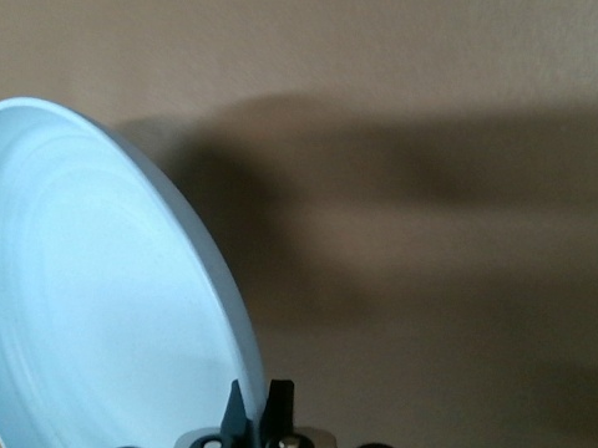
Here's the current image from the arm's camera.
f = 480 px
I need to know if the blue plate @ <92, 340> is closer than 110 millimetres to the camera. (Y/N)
N
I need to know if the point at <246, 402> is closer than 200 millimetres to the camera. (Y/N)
Y
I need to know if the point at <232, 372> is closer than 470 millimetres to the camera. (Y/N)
Y
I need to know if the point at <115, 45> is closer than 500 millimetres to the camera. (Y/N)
Y
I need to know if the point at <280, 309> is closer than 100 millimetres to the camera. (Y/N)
N
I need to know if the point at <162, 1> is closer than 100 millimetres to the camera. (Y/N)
N
